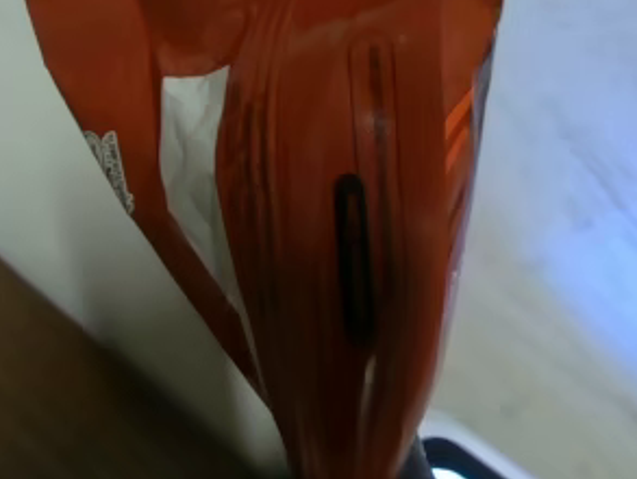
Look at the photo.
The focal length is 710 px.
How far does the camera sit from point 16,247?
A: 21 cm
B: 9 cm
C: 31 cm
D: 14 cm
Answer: A
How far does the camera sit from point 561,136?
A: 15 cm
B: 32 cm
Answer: A
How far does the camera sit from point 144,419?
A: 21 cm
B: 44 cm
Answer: A
